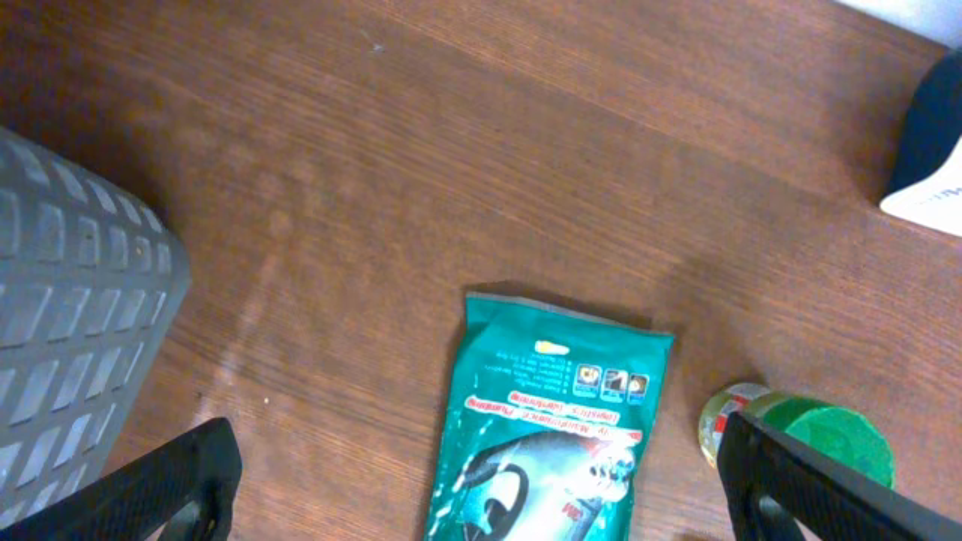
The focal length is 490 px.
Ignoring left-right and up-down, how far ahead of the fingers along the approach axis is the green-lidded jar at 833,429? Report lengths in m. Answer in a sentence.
To be level with the green-lidded jar at 833,429, the gripper must still advance 0.123 m.
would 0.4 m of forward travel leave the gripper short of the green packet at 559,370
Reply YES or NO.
NO.
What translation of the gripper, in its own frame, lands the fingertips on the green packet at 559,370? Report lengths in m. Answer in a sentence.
The gripper should go 0.050 m to the right, 0.122 m down and 0.181 m forward.
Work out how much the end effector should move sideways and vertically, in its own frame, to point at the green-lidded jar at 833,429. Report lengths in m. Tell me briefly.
You'd move 0.187 m to the right and 0.116 m down.
